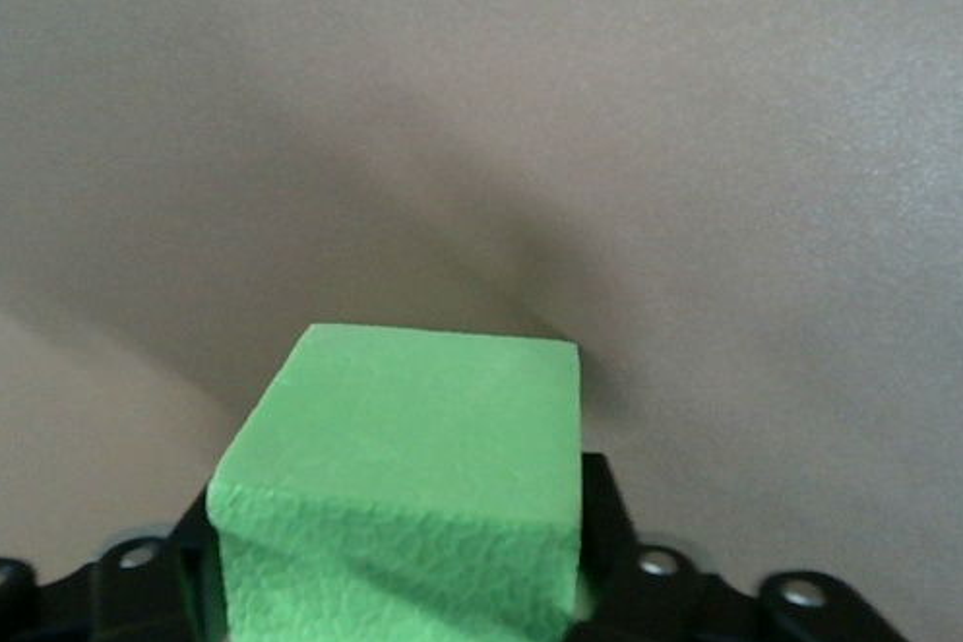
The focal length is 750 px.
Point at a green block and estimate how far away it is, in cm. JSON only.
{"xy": [392, 505], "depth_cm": 11.1}
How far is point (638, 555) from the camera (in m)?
0.12
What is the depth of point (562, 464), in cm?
12.2
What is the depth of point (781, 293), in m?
0.15
